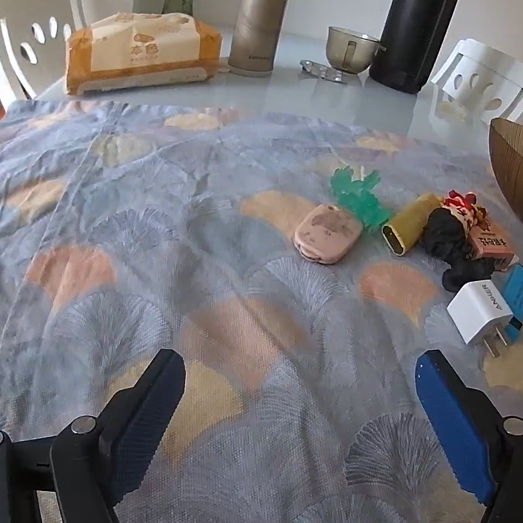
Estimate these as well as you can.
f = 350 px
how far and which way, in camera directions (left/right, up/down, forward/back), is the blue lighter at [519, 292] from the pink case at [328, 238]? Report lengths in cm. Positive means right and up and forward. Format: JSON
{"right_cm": 13.9, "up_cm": -3.6, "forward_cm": 0.4}
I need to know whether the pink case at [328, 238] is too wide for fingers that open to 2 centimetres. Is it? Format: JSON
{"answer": true}
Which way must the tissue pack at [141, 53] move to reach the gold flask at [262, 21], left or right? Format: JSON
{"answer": "right"}
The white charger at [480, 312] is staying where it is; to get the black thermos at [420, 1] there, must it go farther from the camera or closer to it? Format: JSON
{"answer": "closer"}
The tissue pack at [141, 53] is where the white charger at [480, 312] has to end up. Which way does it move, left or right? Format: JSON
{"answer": "left"}
